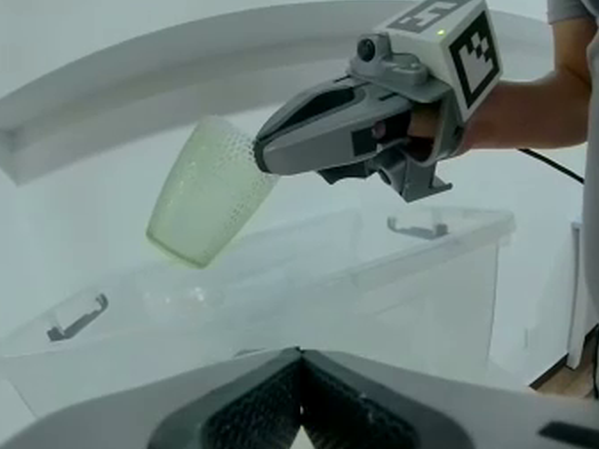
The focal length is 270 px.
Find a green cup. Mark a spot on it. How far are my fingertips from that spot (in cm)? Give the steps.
Where the fingertips would meet: at (318, 337), depth ≈ 11.0 cm
Green cup: at (207, 196), depth ≈ 18.5 cm
Ahead = object depth - fingertip depth = 18.5 - 11.0 = 7.5 cm
Right of the fingertips ≈ -7.4 cm
Down from the fingertips ≈ -6.7 cm
Straight-line distance = √(ahead² + right² + down²) = √(7.5² + (-7.4)² + (-6.7)²) = 12.5 cm
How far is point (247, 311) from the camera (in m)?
0.197
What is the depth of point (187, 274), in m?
0.608
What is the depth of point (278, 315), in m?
0.203
